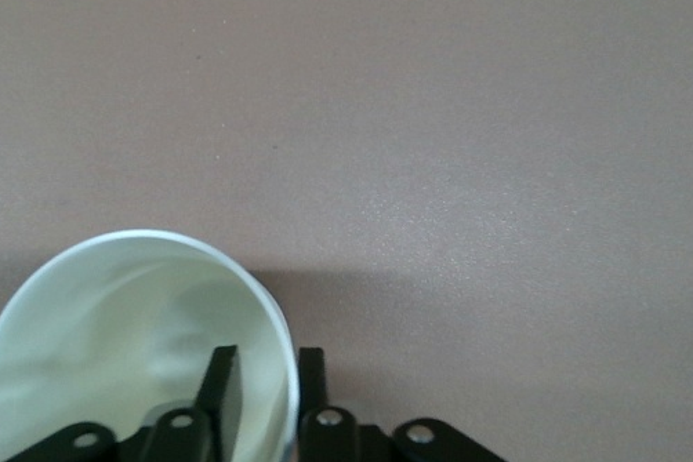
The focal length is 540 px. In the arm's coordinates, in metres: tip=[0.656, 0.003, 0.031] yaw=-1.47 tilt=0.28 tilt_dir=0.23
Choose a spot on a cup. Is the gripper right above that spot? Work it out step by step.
Cup: at (108, 337)
Where the gripper would land: (275, 358)
Error right in the picture ~ -0.049 m
Error up in the picture ~ 0.011 m
Picture right, in the arm's axes = (cos(yaw), sin(yaw)) = (cos(-1.47), sin(-1.47)) = (0.101, -0.995)
Picture up, in the arm's axes = (-sin(yaw), cos(yaw)) = (0.995, 0.101)
Move = error right * picture right + error up * picture up = -0.049 * (0.101, -0.995) + 0.011 * (0.995, 0.101) = (0.006, 0.050) m
New position = tip + move = (0.656, 0.003) + (0.006, 0.050) = (0.662, 0.053) m
Length of the move = sqrt(0.006**2 + 0.050**2) = 0.050 m
Lined up (within 0.02 m)? 0.050 >= 0.02, so no
